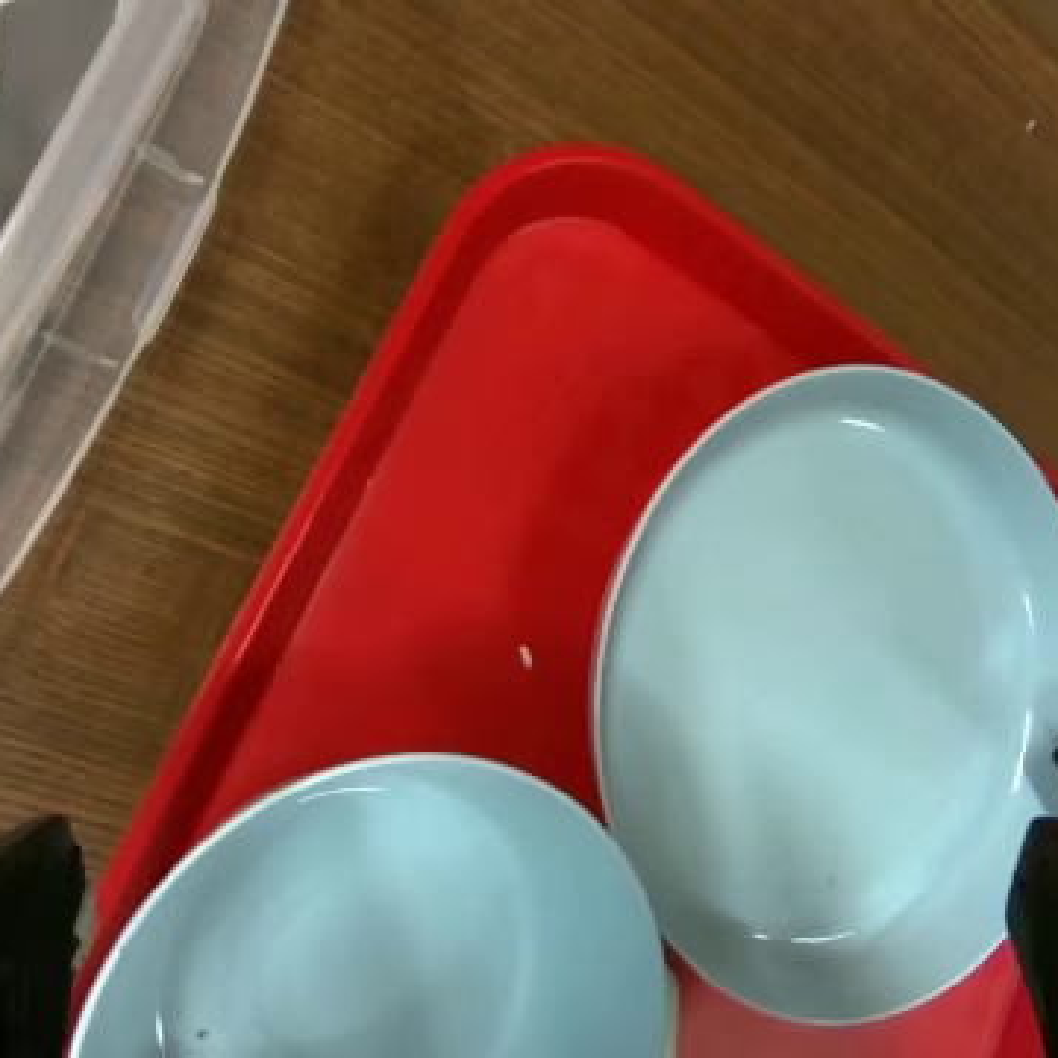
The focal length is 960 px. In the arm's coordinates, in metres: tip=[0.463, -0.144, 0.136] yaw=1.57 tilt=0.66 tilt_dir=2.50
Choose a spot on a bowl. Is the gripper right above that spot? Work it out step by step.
Bowl: pixel (844, 648)
Where the gripper would land: (292, 705)
Offset right in the image: about 0.166 m
Offset up in the image: about 0.011 m
Image right, in the arm's axes = (cos(yaw), sin(yaw)) = (cos(1.57), sin(1.57)) = (0.001, 1.000)
Image up, in the arm's axes = (-sin(yaw), cos(yaw)) = (-1.000, 0.001)
Move = offset right * image right + offset up * image up = 0.166 * (0.001, 1.000) + 0.011 * (-1.000, 0.001) = (-0.011, 0.166) m
Goal = tip + move = (0.463, -0.144) + (-0.011, 0.166) = (0.452, 0.022) m
Length of the move = sqrt((-0.011)^2 + 0.166^2) = 0.166 m
Lined up (within 0.02 m)? 0.166 >= 0.02, so no
